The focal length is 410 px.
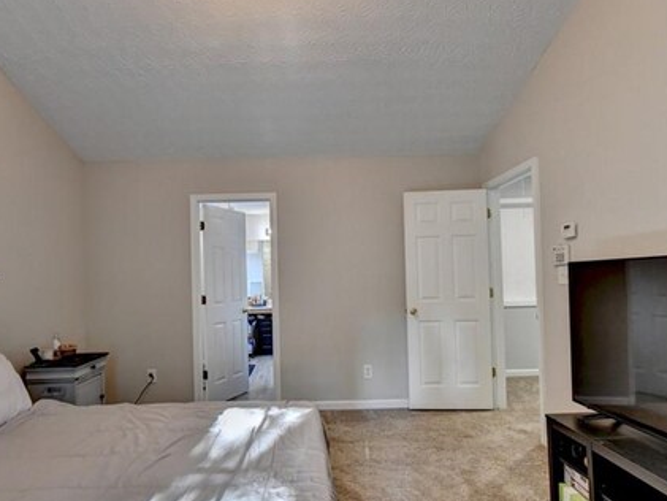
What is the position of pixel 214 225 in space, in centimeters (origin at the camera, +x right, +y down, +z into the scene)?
(-119, -24, 397)

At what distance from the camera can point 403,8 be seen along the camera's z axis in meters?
2.58

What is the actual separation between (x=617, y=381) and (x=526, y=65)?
2.15m

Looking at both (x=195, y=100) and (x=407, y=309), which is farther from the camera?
(x=407, y=309)

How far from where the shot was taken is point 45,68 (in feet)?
8.76

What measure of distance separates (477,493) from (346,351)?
1706mm

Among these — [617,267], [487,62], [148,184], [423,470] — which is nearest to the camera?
[617,267]

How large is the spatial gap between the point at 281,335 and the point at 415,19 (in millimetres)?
2658

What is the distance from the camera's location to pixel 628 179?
2.28 m

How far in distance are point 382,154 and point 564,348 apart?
7.05 ft

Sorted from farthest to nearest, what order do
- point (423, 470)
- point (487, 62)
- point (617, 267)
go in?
point (487, 62) > point (423, 470) > point (617, 267)

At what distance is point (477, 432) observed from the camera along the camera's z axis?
3.22 metres

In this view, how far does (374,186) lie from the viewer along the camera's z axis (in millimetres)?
3944

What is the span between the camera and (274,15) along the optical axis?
2.54 m

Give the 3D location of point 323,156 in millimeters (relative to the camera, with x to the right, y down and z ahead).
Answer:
(-112, -873, 3885)

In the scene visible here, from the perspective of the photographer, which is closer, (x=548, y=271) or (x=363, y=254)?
(x=548, y=271)

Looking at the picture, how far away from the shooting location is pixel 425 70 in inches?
120

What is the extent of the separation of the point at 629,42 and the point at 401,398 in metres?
2.99

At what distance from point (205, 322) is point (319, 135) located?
6.59ft

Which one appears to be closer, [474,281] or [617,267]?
[617,267]

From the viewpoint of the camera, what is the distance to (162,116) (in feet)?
10.6

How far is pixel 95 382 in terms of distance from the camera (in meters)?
2.82

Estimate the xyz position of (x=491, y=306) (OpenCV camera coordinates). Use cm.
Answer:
(137, 51, 382)
